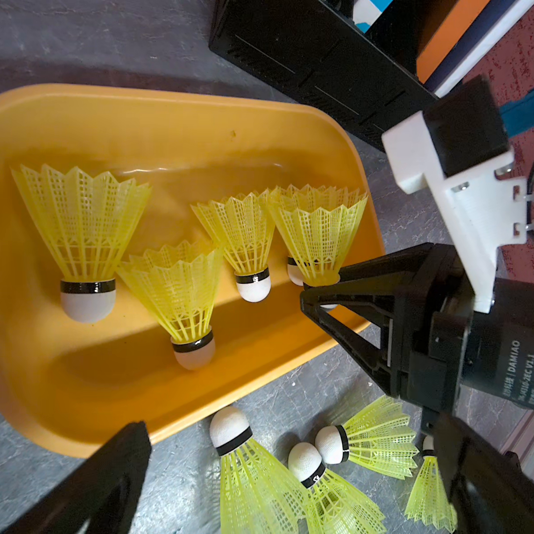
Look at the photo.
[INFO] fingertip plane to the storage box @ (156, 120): 134 millimeters.
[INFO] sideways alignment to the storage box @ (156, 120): Left by 81 millimeters.
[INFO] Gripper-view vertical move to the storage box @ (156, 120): Up.
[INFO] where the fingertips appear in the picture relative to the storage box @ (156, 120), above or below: Below.
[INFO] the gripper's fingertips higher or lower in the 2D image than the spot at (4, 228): Lower.
